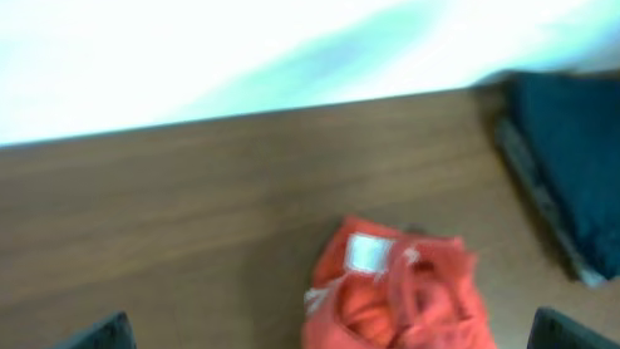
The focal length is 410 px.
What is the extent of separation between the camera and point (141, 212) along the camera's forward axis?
416 millimetres

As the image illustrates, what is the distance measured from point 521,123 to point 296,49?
0.356 metres

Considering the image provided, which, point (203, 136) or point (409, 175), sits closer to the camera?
point (203, 136)

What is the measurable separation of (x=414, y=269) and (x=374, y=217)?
0.419ft

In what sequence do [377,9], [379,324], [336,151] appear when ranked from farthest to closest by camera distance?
[336,151]
[377,9]
[379,324]

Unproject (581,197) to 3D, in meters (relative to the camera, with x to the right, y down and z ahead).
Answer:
(0.364, 0.031, 0.521)

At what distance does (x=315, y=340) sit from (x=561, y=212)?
39.1cm

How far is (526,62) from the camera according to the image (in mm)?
619

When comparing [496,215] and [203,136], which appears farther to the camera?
[496,215]

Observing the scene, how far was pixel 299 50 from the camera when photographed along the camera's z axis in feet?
1.374

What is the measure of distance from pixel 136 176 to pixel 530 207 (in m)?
0.515

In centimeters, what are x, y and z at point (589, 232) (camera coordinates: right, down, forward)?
(36.3, 7.6, 50.2)

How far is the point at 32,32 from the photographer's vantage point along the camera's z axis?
0.998 ft

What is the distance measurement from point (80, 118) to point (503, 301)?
0.516m

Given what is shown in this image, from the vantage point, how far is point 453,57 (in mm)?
530

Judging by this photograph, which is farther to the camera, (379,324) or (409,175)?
(409,175)

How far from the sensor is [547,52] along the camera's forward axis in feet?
1.984

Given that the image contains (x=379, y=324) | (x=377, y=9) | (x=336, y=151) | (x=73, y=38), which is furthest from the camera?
(x=336, y=151)

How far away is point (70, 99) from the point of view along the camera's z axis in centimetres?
38.1

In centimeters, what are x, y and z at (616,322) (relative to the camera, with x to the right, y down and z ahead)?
(41.9, 20.1, 52.1)

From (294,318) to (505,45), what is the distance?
44.9 centimetres

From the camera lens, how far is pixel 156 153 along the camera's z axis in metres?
0.446

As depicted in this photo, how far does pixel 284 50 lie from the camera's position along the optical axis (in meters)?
0.412
